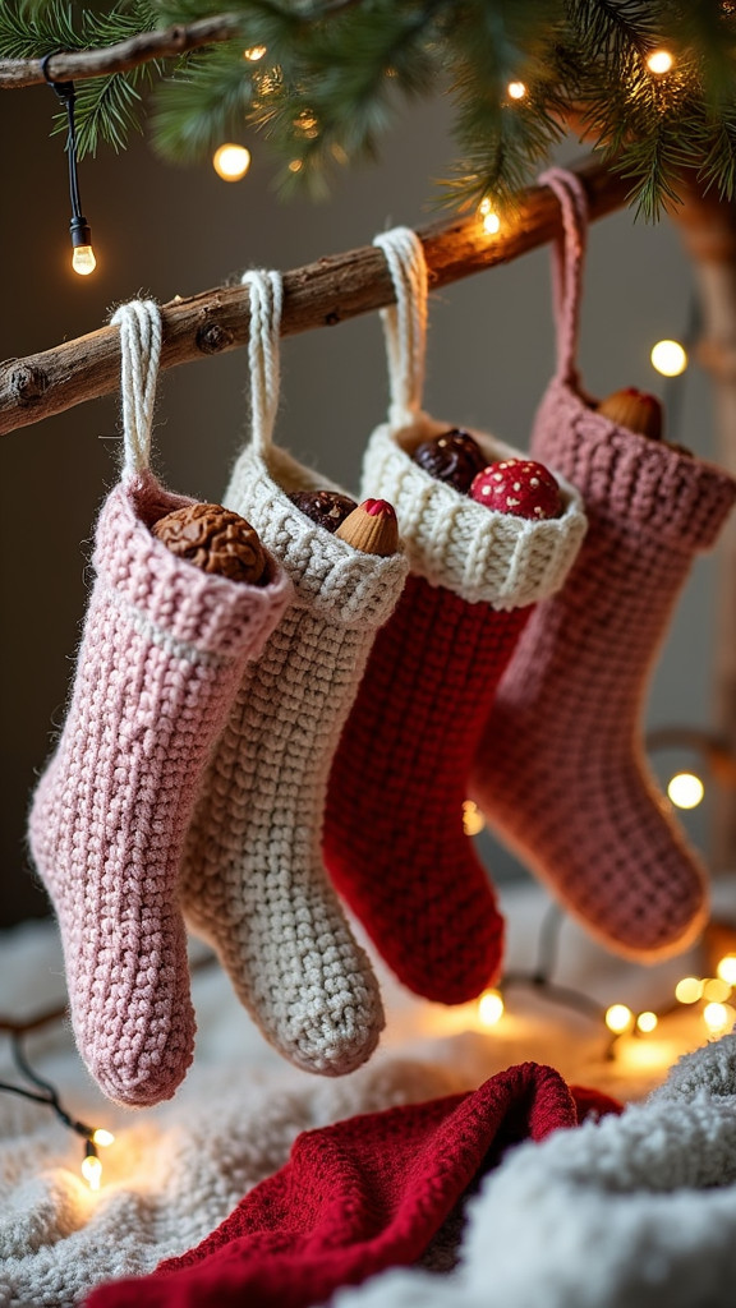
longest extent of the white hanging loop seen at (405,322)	61 mm
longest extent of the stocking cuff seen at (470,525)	71 mm
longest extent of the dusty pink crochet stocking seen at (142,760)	223 mm
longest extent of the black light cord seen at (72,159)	65 mm
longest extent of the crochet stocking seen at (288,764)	232 mm
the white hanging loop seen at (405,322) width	13 mm
